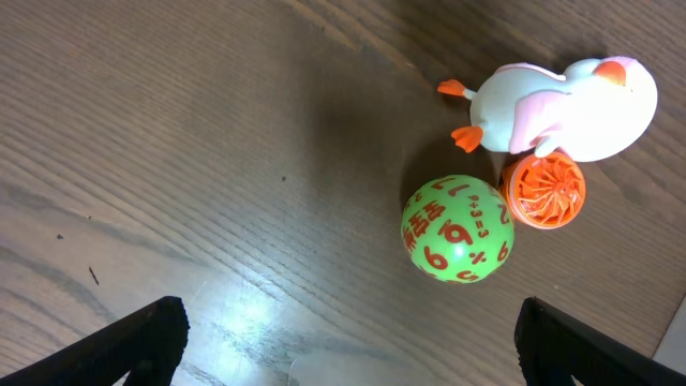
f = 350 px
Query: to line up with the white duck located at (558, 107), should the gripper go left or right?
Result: right
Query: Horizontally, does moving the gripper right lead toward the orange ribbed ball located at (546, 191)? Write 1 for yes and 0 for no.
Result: 1
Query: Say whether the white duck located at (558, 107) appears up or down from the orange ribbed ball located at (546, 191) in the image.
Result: up
